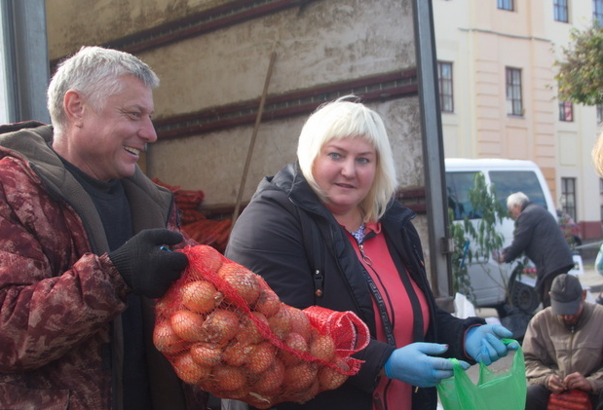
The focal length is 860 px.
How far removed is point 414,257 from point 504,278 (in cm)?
701

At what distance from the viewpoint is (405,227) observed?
2.82 metres

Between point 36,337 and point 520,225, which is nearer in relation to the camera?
point 36,337

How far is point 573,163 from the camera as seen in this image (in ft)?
89.6

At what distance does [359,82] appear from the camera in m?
4.72

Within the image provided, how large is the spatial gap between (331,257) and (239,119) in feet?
10.6

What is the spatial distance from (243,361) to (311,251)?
1.81 ft

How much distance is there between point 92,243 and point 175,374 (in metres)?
0.42

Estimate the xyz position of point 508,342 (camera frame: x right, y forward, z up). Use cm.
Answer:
(62, 255, -41)

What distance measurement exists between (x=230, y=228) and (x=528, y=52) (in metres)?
22.3

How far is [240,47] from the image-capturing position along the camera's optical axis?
18.4 feet

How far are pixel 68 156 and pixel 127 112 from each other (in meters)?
0.20

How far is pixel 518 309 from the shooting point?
30.3 ft

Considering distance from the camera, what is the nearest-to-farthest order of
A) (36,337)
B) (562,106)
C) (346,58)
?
(36,337) → (346,58) → (562,106)

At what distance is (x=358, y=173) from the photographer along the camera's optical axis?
8.62 ft

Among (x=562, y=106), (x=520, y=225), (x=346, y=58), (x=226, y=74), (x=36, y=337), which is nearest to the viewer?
(x=36, y=337)

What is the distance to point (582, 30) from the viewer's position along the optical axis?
89.4 ft

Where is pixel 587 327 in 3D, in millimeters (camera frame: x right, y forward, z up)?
(1746, 5125, -747)

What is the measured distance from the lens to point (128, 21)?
637cm

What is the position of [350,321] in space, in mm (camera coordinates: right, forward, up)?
(127, 2252, -306)

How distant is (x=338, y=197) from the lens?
261cm

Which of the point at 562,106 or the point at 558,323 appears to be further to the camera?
the point at 562,106

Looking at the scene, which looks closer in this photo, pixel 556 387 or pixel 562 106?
pixel 556 387
